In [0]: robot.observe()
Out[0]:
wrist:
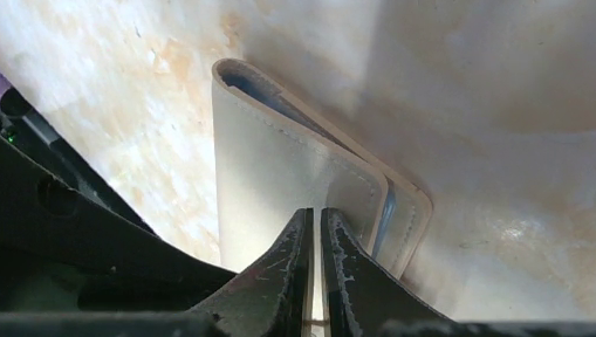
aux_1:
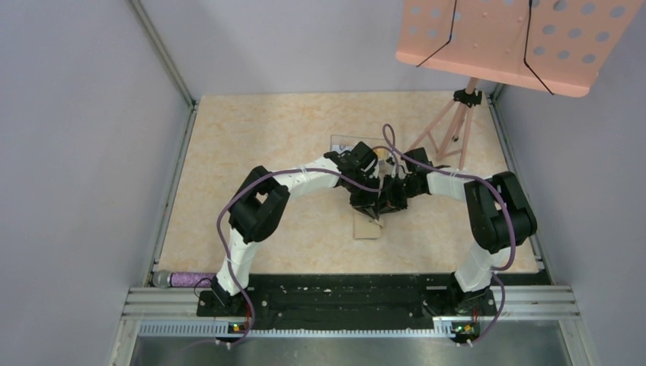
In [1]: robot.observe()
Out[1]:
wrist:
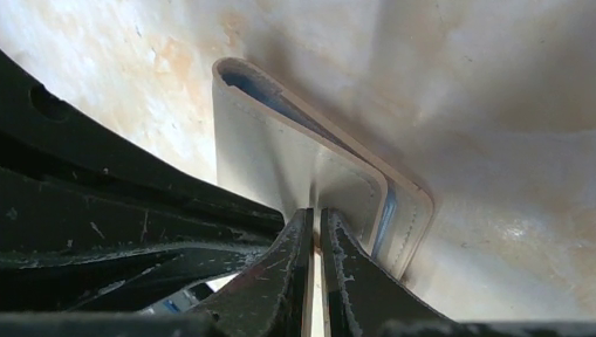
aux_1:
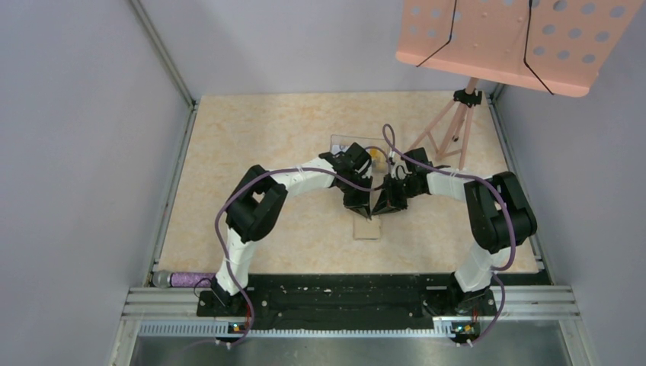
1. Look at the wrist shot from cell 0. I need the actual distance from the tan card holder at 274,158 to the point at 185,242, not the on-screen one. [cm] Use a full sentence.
The direct distance between the tan card holder at 274,158 and the point at 185,242 works out to 18.4 cm.
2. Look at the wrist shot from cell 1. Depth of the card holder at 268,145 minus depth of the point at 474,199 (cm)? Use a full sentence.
Depth-wise, the card holder at 268,145 exceeds the point at 474,199 by 3.3 cm.
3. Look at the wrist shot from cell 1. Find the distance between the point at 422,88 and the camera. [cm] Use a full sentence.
The range from the camera to the point at 422,88 is 11.7 cm.
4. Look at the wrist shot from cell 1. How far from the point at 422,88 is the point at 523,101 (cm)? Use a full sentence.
The distance from the point at 523,101 to the point at 422,88 is 2.5 cm.
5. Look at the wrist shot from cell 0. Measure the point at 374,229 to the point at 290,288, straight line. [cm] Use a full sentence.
In the real scene, the point at 374,229 and the point at 290,288 are separated by 5.4 cm, point to point.
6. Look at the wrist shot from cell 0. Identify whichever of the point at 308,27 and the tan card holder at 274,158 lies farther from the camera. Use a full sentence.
Of the point at 308,27 and the tan card holder at 274,158, the one sitting further away is the tan card holder at 274,158.
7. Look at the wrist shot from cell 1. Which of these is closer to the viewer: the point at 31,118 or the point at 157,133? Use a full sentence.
The nearer to the camera, of the point at 31,118 and the point at 157,133, is the point at 31,118.
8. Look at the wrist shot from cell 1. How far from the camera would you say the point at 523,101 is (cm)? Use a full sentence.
The point at 523,101 has a depth from the camera of 9.9 cm.
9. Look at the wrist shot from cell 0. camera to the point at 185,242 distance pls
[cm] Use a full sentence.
From the look of it, the point at 185,242 is 32.4 cm from the camera.
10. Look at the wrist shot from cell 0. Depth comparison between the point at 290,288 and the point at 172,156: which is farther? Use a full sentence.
As for the point at 290,288 and the point at 172,156, the farther away is the point at 172,156.
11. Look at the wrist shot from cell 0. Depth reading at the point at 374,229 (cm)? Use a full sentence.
The camera depth at the point at 374,229 is 14.1 cm.
